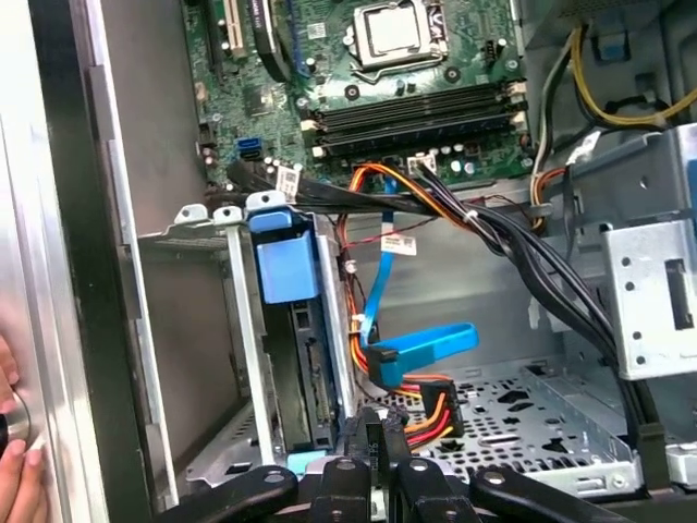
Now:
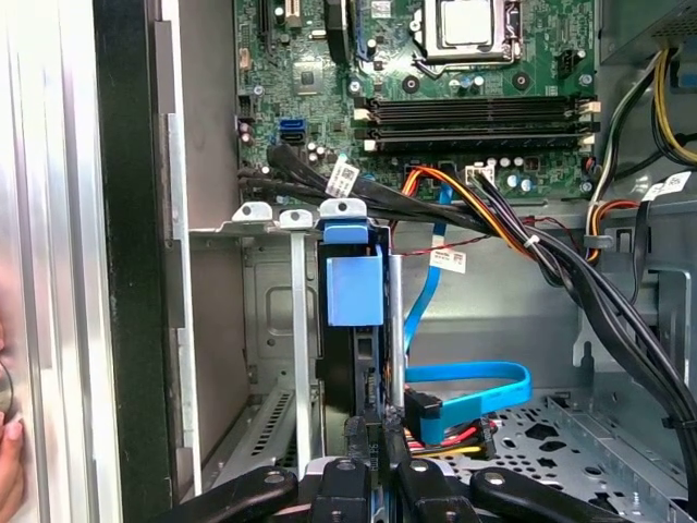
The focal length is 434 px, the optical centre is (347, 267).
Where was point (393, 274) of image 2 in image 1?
[321, 252]
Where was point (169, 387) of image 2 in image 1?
[133, 370]
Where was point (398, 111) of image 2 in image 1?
[342, 118]
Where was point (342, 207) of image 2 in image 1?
[265, 199]
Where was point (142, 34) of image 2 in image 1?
[78, 79]
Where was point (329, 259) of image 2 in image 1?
[259, 246]
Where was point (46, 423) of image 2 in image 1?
[62, 443]
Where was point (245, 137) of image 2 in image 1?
[208, 160]
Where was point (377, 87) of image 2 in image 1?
[322, 99]
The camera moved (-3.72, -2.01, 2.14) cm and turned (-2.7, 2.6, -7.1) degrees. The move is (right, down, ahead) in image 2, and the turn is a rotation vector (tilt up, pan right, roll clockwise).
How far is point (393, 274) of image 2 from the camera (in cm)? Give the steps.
Match in image 1: (321, 252)
Lens distortion: small
Without the rotation = (321, 252) rotated by (2.7, -2.6, 7.1) degrees = (304, 227)
Shift in x = 304 - 393 = -89 px
Pixels from centre = 304 - 347 = -43 px
Depth = (focal length * move right - pixels from centre * move ahead) / shift = (434 * (-3.72) - (-43) * 2.14) / (-89) = (-1614.48 - (-92.02)) / (-89) = -1522.46 / (-89) = 17.1 cm
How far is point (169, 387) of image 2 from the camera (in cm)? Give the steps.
Match in image 1: (133, 370)
Lens distortion: small
Without the rotation = (133, 370) rotated by (2.7, -2.6, 7.1) degrees = (100, 322)
Shift in x = 100 - 169 = -69 px
Pixels from centre = 100 - 347 = -247 px
Depth = (focal length * move right - pixels from centre * move ahead) / shift = (434 * (-3.72) - (-247) * 2.14) / (-69) = (-1614.48 - (-528.58)) / (-69) = -1085.9 / (-69) = 15.7 cm
